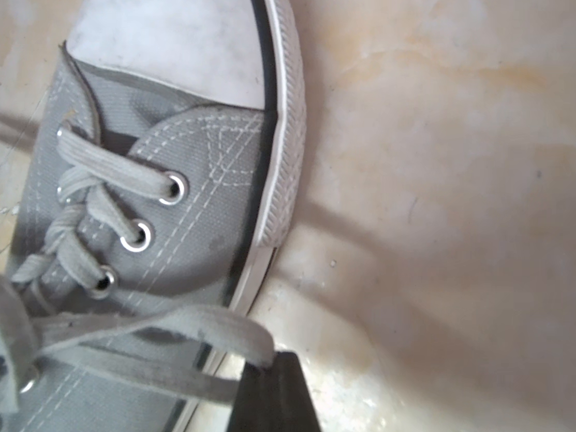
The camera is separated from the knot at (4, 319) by 9 cm.
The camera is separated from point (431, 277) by 12 cm.
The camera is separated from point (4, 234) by 16 cm.
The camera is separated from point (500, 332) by 12 cm.
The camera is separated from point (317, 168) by 13 cm.
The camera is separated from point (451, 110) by 12 cm.
